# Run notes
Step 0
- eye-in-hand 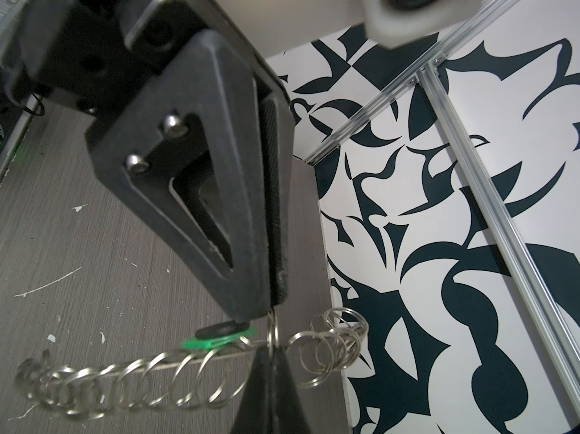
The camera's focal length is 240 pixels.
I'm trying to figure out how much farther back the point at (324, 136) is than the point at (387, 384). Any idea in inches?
11.3
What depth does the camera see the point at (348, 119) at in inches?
31.9
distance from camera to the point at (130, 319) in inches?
15.0
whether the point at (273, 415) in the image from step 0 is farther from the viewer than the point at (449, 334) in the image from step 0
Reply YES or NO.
NO
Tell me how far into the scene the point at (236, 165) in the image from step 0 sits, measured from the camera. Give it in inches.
3.0
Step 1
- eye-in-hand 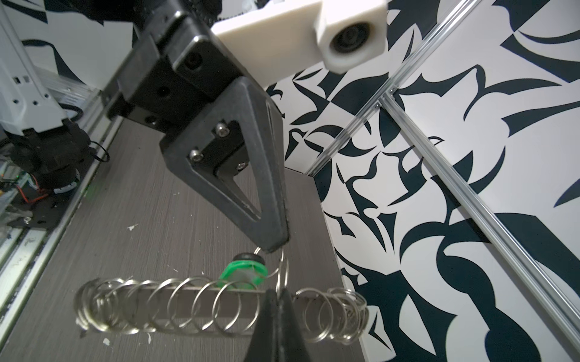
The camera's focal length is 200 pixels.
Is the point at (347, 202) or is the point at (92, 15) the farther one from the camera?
point at (347, 202)
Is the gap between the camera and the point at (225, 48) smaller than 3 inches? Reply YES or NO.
NO
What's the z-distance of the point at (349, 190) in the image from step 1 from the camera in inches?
30.3
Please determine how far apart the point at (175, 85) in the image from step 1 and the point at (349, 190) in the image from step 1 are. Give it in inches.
29.3
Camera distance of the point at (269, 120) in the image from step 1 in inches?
4.4
